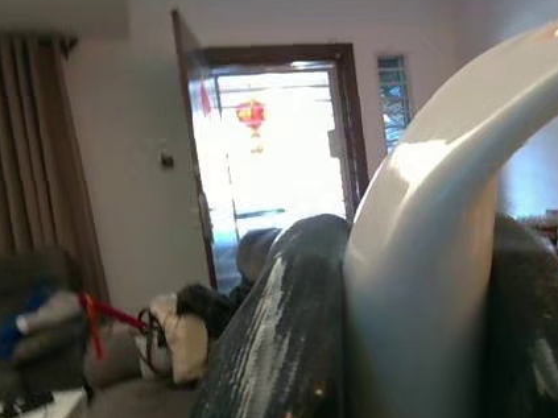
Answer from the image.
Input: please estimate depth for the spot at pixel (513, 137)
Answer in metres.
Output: Depth: 0.060m.
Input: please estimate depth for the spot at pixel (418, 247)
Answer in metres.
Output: Depth: 0.062m.
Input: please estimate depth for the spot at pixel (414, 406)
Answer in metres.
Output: Depth: 0.068m.
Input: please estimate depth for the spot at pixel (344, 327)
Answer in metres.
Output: Depth: 0.070m.
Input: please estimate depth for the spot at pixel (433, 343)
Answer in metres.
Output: Depth: 0.065m.
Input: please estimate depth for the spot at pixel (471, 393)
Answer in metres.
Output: Depth: 0.068m.
